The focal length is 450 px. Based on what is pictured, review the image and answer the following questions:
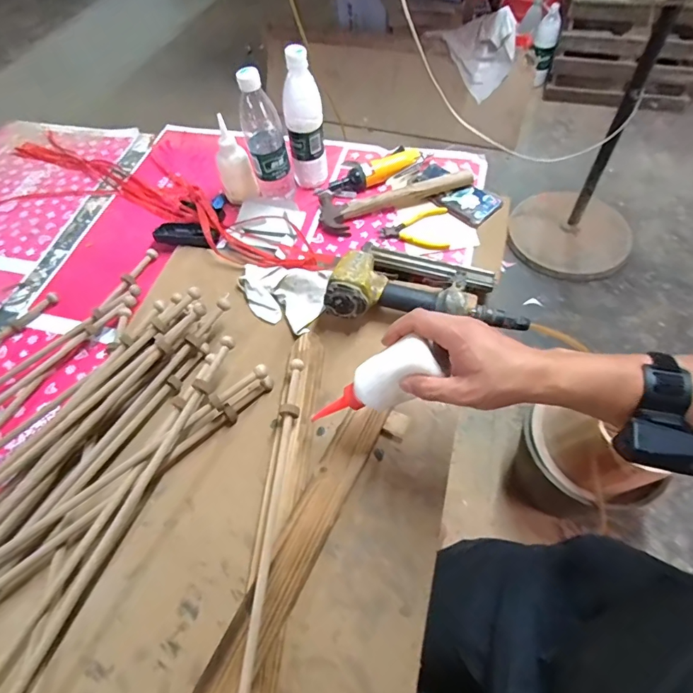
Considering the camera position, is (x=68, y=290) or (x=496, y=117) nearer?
(x=68, y=290)

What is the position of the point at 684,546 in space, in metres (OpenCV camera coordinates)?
(0.759, 0.451, 1.002)

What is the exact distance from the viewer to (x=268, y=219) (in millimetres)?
774

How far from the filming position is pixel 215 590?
1.586ft

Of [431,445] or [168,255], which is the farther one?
[168,255]

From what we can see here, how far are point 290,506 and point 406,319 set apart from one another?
254 millimetres

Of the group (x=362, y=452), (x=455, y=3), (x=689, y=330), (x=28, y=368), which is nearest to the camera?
(x=362, y=452)

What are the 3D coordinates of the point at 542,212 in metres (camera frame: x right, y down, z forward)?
(0.644, -0.441, 1.468)

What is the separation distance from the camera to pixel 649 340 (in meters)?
1.24

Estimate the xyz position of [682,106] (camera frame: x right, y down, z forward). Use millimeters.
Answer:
(1199, -858, 1592)

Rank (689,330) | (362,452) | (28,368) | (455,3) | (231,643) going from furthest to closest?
(455,3)
(689,330)
(28,368)
(362,452)
(231,643)

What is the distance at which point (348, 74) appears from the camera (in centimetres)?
169.7

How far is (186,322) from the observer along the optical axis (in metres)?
0.59

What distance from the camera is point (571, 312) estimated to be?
4.337ft

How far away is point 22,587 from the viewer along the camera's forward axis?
0.48 m

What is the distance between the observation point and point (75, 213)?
82.0 centimetres

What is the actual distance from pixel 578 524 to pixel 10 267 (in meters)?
1.27

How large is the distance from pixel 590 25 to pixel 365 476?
1.87 m

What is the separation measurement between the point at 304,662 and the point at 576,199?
1405 mm

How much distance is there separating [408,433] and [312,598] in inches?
8.41

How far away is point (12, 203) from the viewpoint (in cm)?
84.6

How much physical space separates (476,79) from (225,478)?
163.8 cm

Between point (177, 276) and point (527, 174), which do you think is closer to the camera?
point (177, 276)
